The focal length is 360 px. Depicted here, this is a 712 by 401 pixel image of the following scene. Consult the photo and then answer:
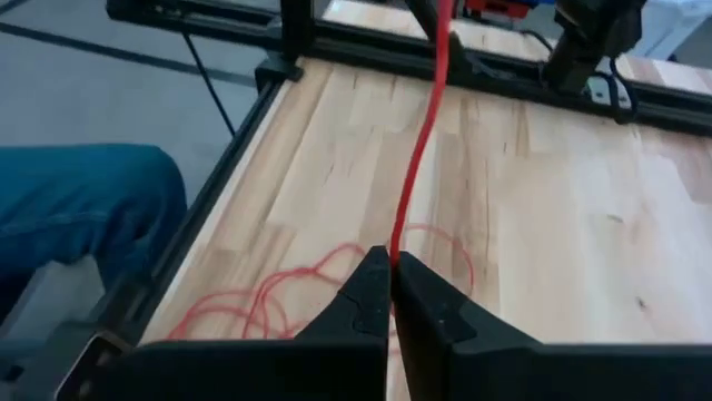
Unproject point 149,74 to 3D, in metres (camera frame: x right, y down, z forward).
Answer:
(-0.932, -0.574, 1.600)

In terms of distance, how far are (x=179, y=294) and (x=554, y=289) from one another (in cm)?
32.0

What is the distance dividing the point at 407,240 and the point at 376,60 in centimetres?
26.9

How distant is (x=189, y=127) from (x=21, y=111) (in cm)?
64.7

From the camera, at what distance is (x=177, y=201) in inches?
21.46

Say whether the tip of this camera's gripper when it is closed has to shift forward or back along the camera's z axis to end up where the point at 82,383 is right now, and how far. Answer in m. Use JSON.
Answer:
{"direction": "forward", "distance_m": 0.103}

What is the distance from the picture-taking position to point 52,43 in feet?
5.459

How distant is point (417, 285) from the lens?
0.260 feet

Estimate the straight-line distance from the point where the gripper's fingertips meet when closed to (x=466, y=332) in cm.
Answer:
5.0

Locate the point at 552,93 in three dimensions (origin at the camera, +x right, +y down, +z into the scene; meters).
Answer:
(0.255, -0.143, 0.469)

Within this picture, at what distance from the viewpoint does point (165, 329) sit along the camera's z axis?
0.270 metres

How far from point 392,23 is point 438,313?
0.589m

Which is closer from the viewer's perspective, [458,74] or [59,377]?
[59,377]

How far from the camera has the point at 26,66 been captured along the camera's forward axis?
1.553 metres

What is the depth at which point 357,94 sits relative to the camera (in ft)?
1.507

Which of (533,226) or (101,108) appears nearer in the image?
(533,226)

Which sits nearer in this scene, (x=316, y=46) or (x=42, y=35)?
(x=316, y=46)

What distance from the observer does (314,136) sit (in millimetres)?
407

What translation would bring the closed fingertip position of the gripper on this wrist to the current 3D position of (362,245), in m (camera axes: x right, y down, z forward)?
(-0.006, 0.021, 0.220)

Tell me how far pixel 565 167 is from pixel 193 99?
4.963 feet

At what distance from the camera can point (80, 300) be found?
994 millimetres

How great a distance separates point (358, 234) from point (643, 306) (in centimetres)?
26.1

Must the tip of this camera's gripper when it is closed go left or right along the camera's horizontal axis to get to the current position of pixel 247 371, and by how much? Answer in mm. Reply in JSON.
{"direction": "left", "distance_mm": 21}

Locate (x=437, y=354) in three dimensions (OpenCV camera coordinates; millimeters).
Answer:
(14, 27, 63)

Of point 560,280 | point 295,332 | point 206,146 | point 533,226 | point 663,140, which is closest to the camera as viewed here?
point 295,332

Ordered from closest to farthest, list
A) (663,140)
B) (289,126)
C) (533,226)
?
(533,226) → (289,126) → (663,140)

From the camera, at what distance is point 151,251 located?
1.762 feet
